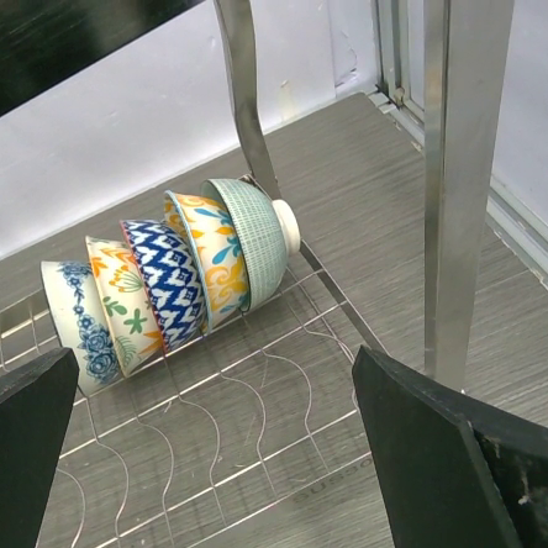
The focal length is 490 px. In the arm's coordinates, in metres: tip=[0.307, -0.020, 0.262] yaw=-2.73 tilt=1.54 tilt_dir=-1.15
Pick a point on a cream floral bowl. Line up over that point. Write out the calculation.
Cream floral bowl: at (132, 323)
Spot straight below the gripper: (338, 537)
Gap right in the picture ≈ -0.112 m
Gap up in the picture ≈ 0.129 m
Picture right, in the arm's axes = (cos(yaw), sin(yaw)) = (cos(-2.73), sin(-2.73)) = (-0.916, -0.400)
Picture up, in the arm's axes = (-sin(yaw), cos(yaw)) = (0.400, -0.916)
Move = gap right * picture right + gap up * picture up = -0.112 * (-0.916, -0.400) + 0.129 * (0.400, -0.916) = (0.154, -0.073) m
New position = tip + move = (0.307, -0.020) + (0.154, -0.073) = (0.461, -0.093) m
Length of the move = sqrt(0.154^2 + (-0.073)^2) = 0.170 m
Lined up before the move (within 0.02 m)? 0.170 >= 0.02, so no
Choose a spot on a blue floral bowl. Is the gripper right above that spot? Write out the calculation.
Blue floral bowl: at (69, 283)
Spot straight below the gripper: (338, 537)
Gap right in the picture ≈ -0.155 m
Gap up in the picture ≈ 0.158 m
Picture right, in the arm's axes = (cos(yaw), sin(yaw)) = (cos(-2.73), sin(-2.73)) = (-0.916, -0.400)
Picture up, in the arm's axes = (-sin(yaw), cos(yaw)) = (0.400, -0.916)
Move = gap right * picture right + gap up * picture up = -0.155 * (-0.916, -0.400) + 0.158 * (0.400, -0.916) = (0.205, -0.083) m
New position = tip + move = (0.307, -0.020) + (0.205, -0.083) = (0.512, -0.103) m
Length of the move = sqrt(0.205^2 + (-0.083)^2) = 0.221 m
Lined up (within 0.02 m)? 0.221 >= 0.02, so no
